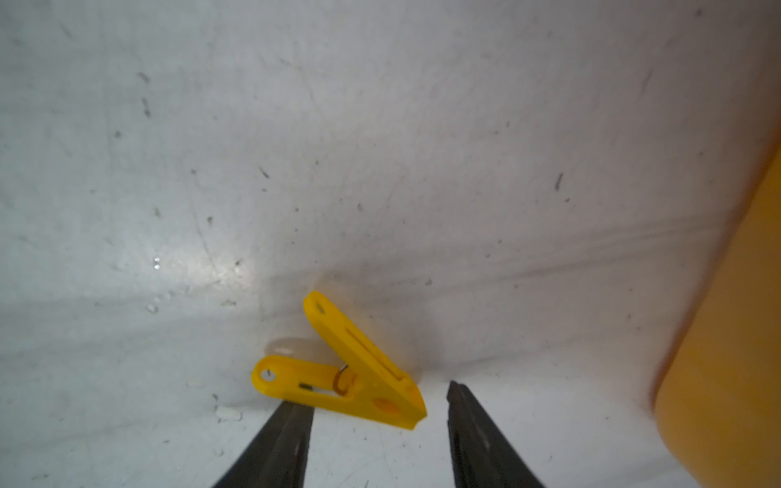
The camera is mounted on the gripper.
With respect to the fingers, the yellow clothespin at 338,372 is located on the left.
